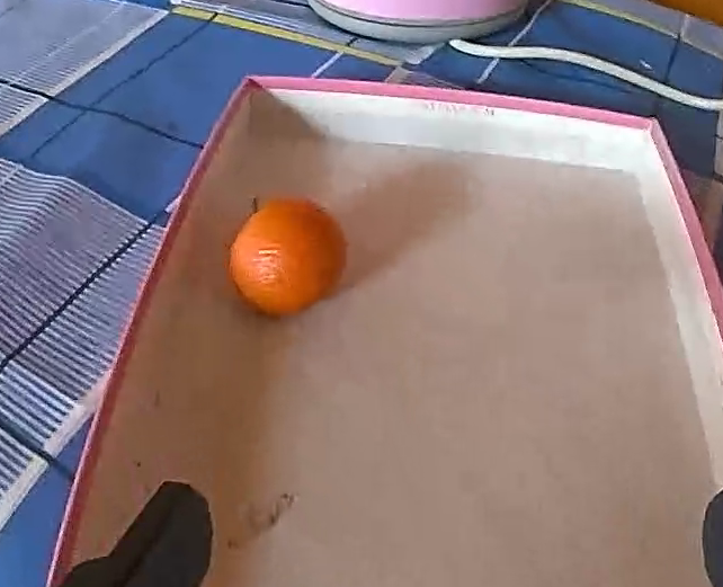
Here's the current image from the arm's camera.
Prompt: If I'm looking through this camera, how far away is point (201,418)?
1: 0.21 metres
2: 0.44 metres
3: 0.94 metres
Response: 1: 0.21 metres

Prompt: Which has more distance from the camera: point (476,503) or point (608,9)?
1: point (608,9)
2: point (476,503)
Response: 1: point (608,9)

Prompt: How much distance separates the camera from point (571,303)?
1: 0.13 metres
2: 0.06 metres
3: 0.24 metres
4: 0.47 metres
Response: 3: 0.24 metres

